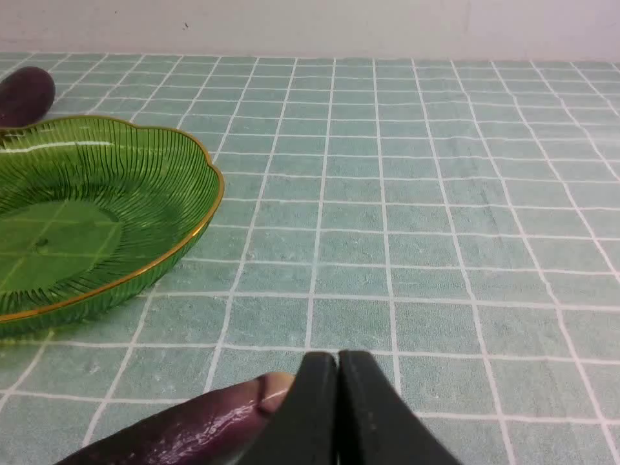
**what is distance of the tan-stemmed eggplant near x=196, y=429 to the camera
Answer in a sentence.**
From the viewpoint of this photo, the tan-stemmed eggplant near x=196, y=429 is 0.239 metres away.

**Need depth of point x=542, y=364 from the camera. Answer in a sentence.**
The range from the camera to point x=542, y=364 is 0.307 metres.

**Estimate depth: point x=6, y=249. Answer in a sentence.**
From the look of it, point x=6, y=249 is 0.395 metres from the camera.

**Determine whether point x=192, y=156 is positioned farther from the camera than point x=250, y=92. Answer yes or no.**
no

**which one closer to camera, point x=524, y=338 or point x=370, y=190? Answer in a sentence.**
Between point x=370, y=190 and point x=524, y=338, the nearer to the camera turns out to be point x=524, y=338.

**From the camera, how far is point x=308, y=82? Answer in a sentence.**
Point x=308, y=82 sits 0.672 metres from the camera.

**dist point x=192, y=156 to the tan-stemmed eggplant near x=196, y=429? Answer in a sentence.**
The tan-stemmed eggplant near x=196, y=429 lies at a distance from point x=192, y=156 of about 0.249 metres.

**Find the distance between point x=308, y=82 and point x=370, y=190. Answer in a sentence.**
A straight line from point x=308, y=82 to point x=370, y=190 would be 0.255 metres long.

